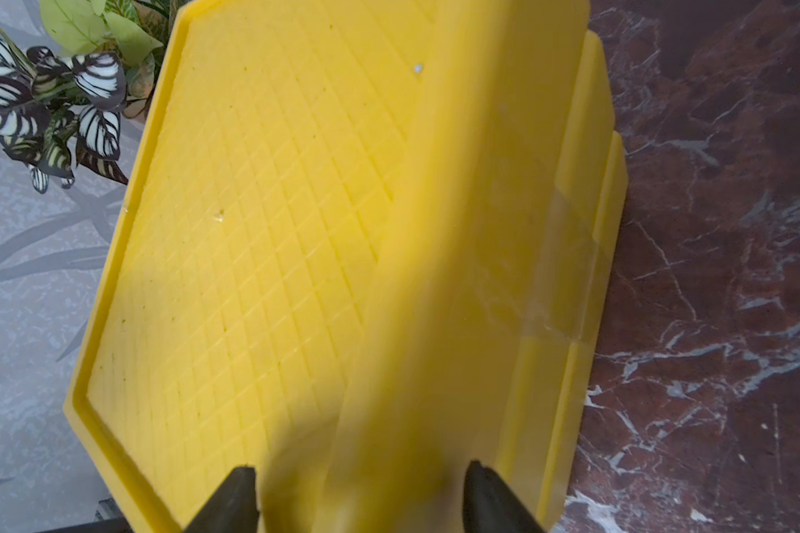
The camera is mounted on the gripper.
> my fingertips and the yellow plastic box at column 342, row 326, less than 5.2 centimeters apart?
yes
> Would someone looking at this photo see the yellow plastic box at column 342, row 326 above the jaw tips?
yes
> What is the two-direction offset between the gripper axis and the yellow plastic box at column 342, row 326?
left: 0.5 centimeters, up: 3.4 centimeters
